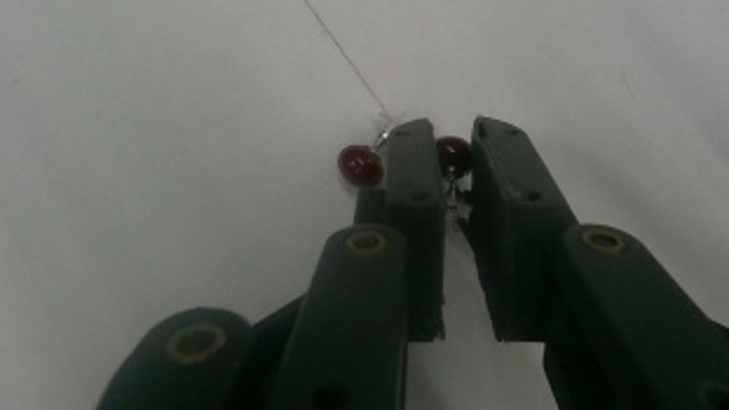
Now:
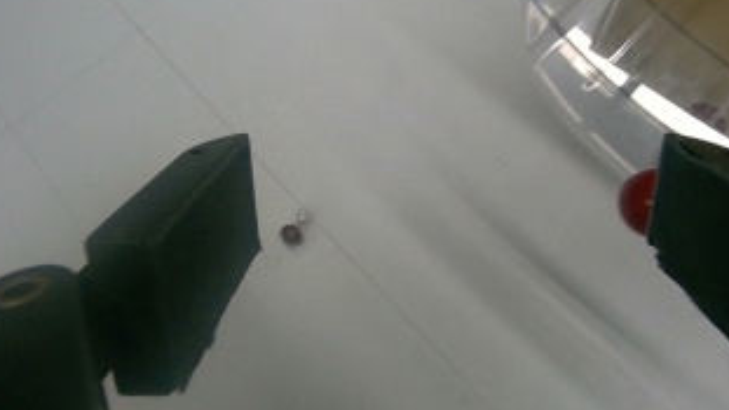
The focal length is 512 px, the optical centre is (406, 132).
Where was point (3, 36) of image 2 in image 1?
out of view
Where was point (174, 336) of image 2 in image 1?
on the gripper
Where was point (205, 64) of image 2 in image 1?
out of view
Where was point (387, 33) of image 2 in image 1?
out of view
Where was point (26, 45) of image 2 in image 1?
out of view
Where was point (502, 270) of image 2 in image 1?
out of view
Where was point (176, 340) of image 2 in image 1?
on the gripper
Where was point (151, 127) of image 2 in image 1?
out of view
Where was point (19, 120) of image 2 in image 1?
out of view
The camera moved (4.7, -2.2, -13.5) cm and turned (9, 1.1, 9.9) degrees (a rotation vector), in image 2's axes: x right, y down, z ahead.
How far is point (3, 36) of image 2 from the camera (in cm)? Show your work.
Same point in image 1: out of view, so can't triangulate
Depth by eye ≈ 32.3 cm
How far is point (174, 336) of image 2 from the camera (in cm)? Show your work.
Same point in image 1: it moves with the camera, so can't triangulate
Depth by eye ≈ 6.9 cm
